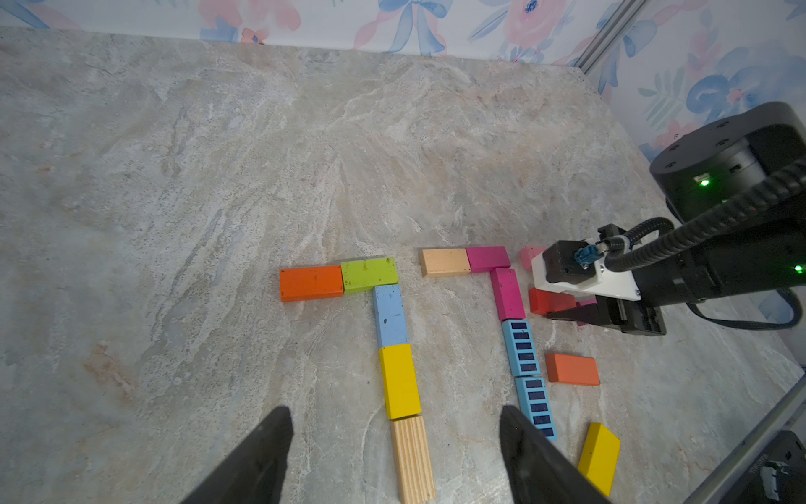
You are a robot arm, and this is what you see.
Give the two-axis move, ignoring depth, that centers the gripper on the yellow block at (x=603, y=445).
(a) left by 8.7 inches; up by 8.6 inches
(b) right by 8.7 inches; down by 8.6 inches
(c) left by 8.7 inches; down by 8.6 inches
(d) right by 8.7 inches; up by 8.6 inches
(b)
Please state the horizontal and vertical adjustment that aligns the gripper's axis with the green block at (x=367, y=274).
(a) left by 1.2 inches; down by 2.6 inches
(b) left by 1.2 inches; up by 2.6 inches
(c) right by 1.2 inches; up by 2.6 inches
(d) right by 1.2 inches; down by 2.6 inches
(a)
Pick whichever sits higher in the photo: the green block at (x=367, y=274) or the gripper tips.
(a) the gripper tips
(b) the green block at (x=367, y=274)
(b)
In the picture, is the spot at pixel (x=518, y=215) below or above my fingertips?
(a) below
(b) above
(b)
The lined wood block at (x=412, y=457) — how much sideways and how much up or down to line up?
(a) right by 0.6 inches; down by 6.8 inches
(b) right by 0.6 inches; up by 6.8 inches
(a)
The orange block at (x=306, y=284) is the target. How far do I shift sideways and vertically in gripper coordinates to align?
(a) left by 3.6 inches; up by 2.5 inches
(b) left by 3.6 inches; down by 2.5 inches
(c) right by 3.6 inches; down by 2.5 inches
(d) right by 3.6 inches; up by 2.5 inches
(b)
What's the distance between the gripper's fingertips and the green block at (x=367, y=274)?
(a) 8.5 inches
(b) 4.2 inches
(a)
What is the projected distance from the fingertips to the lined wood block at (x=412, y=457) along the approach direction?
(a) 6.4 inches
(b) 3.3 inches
(b)
